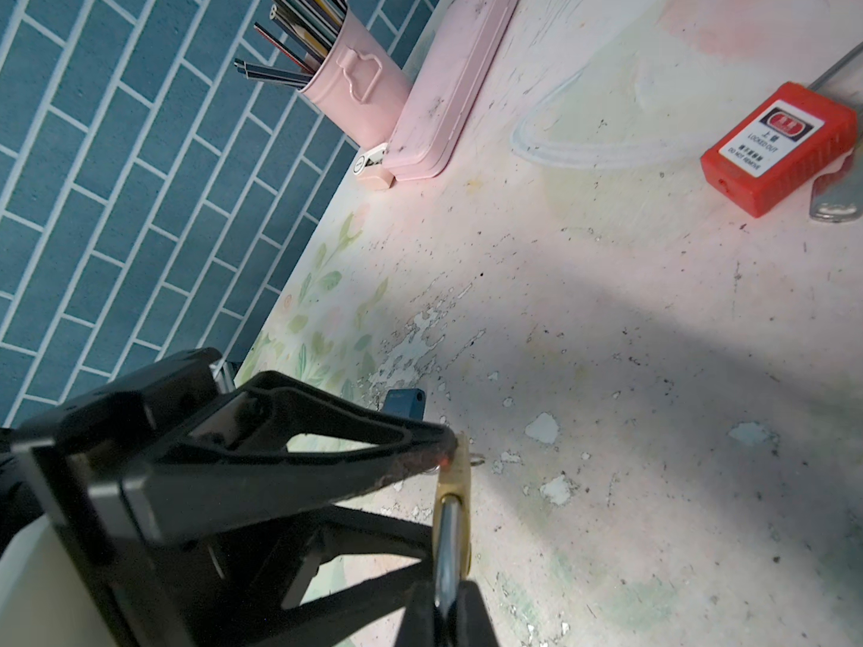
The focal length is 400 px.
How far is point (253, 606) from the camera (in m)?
0.126
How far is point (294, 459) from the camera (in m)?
0.108
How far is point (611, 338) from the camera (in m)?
0.236
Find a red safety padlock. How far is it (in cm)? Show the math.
Position in the image: (801, 129)
Edge pixels: (807, 87), (852, 147)
Apparent size = √((852 - 807)² + (147 - 87)²) = 75 px
Physical size ≈ 3.3 cm
Depth = focal length × physical size / apparent size = 400 × 3.3 / 75 = 17.6 cm
